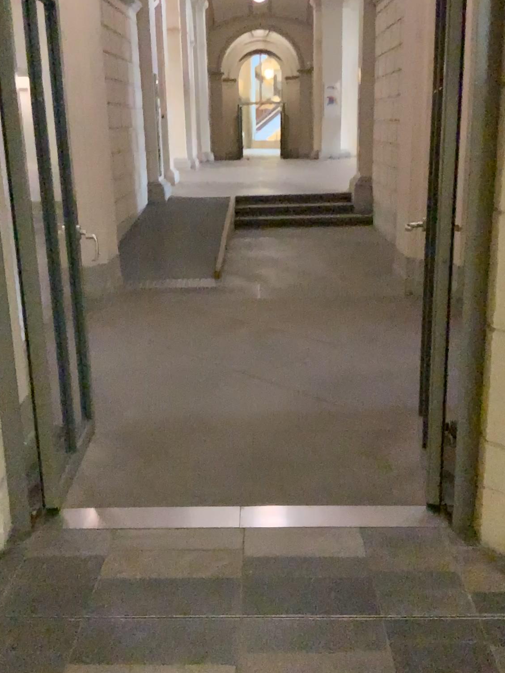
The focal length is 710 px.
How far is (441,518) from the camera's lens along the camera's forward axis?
9.31 feet

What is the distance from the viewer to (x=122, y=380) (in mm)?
4400

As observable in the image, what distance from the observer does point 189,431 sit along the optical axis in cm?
371

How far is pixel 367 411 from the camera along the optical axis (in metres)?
3.88

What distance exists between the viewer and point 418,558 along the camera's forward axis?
8.58 feet

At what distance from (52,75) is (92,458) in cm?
175

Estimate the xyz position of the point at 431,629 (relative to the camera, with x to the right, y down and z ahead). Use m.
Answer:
(0.55, 0.90, 2.28)

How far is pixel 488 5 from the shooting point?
223cm

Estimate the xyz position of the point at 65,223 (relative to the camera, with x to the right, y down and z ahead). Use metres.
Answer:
(-0.84, -0.51, 3.16)

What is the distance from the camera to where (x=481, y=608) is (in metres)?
2.36

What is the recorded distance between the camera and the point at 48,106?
2.91 meters

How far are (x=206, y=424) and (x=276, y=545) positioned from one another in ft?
3.85

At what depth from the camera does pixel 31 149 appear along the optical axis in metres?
2.85

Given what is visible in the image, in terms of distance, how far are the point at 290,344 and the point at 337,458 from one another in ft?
5.39

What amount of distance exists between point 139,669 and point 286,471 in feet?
4.21

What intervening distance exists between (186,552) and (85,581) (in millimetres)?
375

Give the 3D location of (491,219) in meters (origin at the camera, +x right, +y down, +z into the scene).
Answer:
(0.81, -0.39, 2.40)
